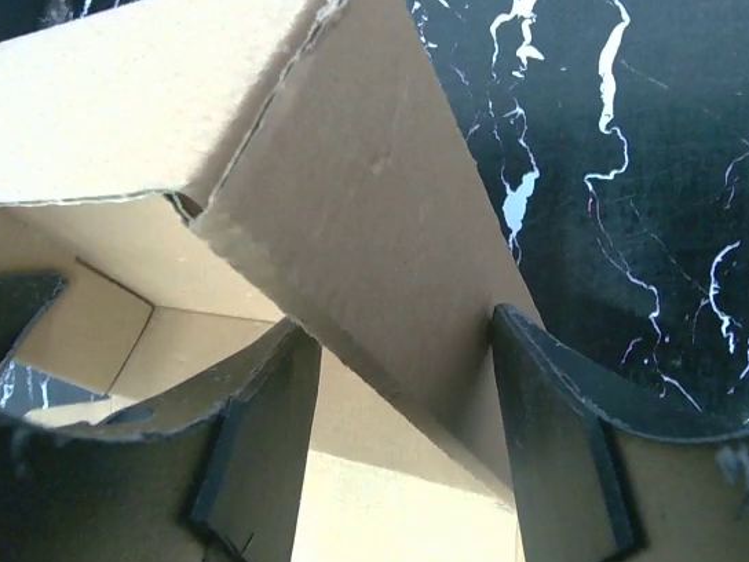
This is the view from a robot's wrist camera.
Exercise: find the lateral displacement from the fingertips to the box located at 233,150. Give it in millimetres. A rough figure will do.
left 22mm
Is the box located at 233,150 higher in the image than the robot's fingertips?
yes
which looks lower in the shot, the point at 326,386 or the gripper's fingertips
the point at 326,386
